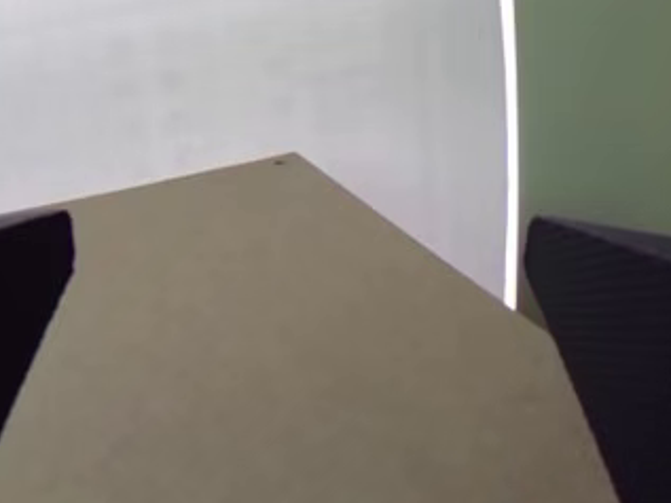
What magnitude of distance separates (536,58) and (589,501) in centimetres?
60.2

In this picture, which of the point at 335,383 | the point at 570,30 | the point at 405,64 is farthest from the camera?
the point at 570,30

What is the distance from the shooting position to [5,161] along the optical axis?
21.75 inches

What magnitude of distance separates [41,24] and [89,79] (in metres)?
0.061

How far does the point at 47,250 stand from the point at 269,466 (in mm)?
206

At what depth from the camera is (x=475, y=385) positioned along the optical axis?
1.042 feet

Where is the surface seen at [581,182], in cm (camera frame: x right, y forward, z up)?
(29.8, 85.3, 7.3)

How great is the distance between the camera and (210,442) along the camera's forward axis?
29.9 centimetres

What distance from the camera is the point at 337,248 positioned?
1.466ft

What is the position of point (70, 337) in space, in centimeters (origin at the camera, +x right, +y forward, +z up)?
(-14.0, 37.6, -5.2)

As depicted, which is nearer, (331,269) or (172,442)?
(172,442)

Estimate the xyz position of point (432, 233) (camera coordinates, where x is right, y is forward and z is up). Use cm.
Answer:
(10.3, 77.2, 1.7)

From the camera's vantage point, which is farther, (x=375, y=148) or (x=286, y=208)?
(x=375, y=148)

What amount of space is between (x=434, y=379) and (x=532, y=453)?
65 millimetres

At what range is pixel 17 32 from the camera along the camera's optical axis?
0.520m

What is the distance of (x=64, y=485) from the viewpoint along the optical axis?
0.906 ft

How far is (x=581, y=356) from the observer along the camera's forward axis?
0.318 ft

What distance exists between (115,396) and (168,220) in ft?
0.647

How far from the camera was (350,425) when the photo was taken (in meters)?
0.303

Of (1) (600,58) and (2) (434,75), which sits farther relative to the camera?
(1) (600,58)

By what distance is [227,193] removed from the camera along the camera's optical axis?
0.541 m

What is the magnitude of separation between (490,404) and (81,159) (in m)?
0.415

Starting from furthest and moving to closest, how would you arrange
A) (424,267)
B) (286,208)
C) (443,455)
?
(286,208)
(424,267)
(443,455)
